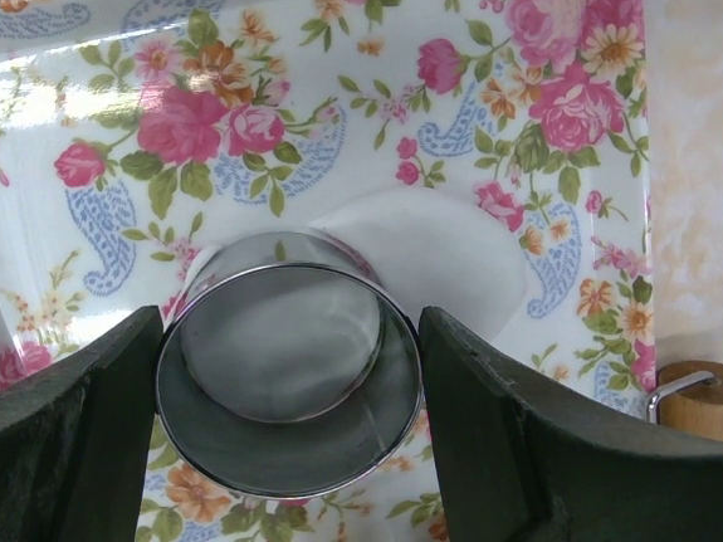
1. Which edge of the image, left or right, is the gripper closer to than the wooden roller is?
left
2. Suppose two grippers wait at opposite side edges of the image. Which one, right or left, has the shorter reach to the wooden roller?
right
